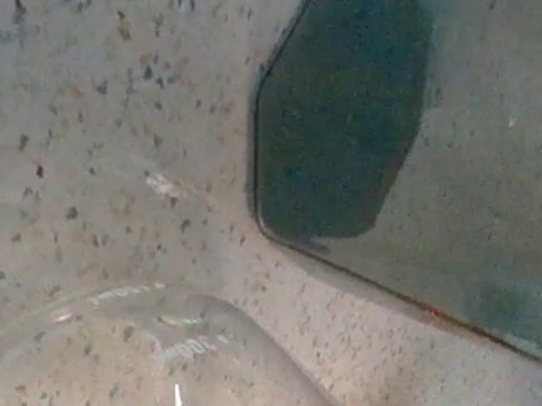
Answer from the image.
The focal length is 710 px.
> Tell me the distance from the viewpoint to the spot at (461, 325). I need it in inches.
Approx. 6.5 inches.
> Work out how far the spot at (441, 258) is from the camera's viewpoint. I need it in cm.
Approx. 15.6 centimeters.
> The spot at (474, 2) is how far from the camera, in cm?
Approx. 15.5 centimeters.
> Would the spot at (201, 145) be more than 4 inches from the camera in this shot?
Yep.
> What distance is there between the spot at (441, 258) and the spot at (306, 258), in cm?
Approx. 5.2 centimeters.
